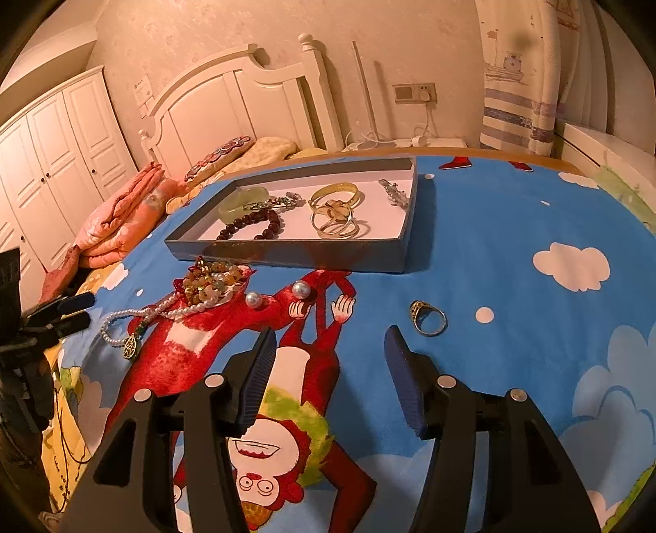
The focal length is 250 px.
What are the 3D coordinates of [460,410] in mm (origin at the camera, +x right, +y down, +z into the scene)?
(39, 42, 60)

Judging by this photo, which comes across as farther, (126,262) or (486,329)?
(126,262)

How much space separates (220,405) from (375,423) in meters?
0.082

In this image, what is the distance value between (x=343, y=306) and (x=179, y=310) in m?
0.161

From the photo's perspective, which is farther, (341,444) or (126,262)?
(126,262)

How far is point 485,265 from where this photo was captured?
168 millimetres

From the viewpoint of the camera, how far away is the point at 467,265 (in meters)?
0.172

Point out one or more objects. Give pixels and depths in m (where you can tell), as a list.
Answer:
- blue sheet (512, 229): 0.186 m
- pearl strand (135, 314)
- gold ring (427, 317)
- green bangle (241, 200)
- tray (295, 256): 0.210 m

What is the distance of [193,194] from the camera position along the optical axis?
3.145 ft

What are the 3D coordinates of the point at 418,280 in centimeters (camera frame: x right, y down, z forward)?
(6.4, 0.7, 17.5)

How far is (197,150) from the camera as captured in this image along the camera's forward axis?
4.355ft

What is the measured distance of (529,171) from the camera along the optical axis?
254 millimetres

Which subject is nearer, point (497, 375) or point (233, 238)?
point (497, 375)

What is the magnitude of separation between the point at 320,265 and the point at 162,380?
6.51 inches

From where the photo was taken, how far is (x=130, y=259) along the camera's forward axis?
1.167 ft

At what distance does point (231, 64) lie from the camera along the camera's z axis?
85.7 centimetres

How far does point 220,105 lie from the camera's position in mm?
1054

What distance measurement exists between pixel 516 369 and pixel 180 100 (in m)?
1.769
